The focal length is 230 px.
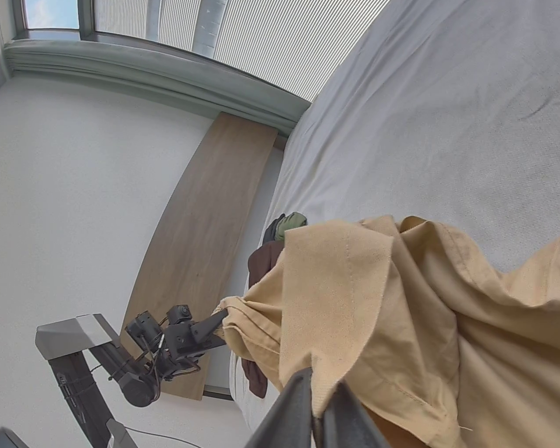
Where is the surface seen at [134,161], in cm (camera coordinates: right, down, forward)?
(-80.3, -35.3, 115.7)

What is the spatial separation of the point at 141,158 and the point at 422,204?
1.379 meters

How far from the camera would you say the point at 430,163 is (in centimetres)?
22.1

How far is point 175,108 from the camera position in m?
1.393

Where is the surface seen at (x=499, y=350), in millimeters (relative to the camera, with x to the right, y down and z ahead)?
(130, 73, 84)

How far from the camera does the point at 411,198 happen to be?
236 mm

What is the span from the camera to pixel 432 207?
7.91 inches

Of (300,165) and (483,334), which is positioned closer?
(483,334)

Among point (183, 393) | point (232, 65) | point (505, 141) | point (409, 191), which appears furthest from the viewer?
point (232, 65)

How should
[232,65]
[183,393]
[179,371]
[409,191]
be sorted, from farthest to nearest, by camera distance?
[232,65]
[183,393]
[179,371]
[409,191]

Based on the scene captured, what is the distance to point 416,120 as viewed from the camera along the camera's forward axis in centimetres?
26.7

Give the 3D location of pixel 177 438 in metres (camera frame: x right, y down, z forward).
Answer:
(-0.489, 0.896, 0.697)

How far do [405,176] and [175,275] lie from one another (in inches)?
38.06

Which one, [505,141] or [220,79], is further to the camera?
[220,79]

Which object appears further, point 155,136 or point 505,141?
point 155,136

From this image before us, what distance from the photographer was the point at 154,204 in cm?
110.5

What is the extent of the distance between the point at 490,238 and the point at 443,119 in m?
0.165

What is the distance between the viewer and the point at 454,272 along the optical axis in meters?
0.113

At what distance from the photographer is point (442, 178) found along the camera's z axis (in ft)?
0.651

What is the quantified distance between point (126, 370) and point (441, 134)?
0.583 metres

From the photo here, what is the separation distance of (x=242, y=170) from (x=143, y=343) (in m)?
1.035

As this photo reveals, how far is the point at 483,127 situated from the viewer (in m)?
0.159

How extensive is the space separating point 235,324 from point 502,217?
307 mm
